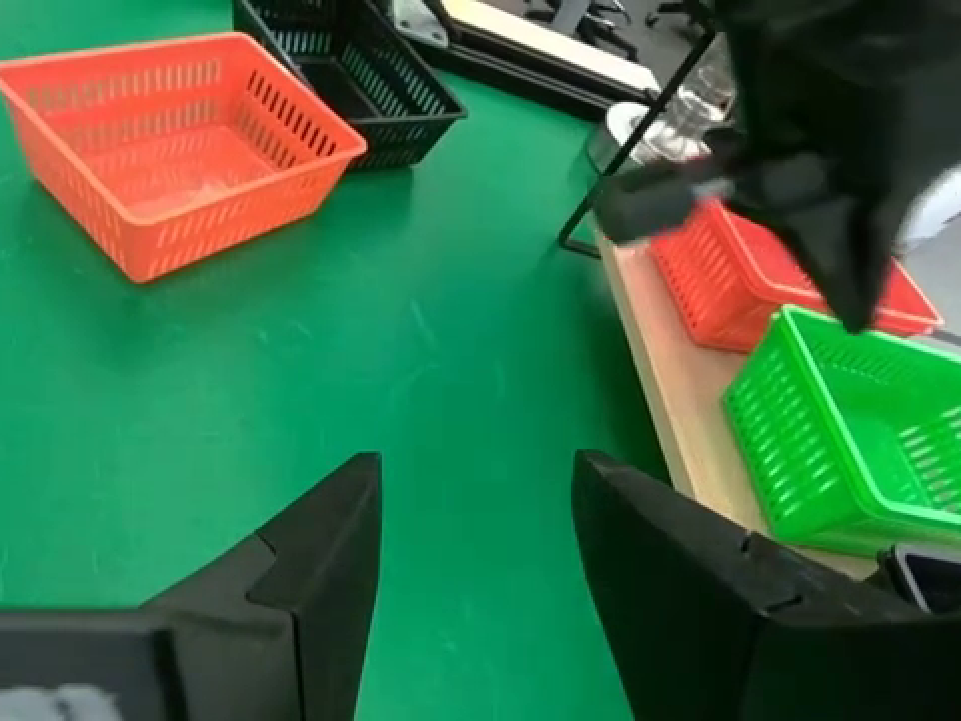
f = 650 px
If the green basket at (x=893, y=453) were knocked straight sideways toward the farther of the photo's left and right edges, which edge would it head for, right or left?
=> left
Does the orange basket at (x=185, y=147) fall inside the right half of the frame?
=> no
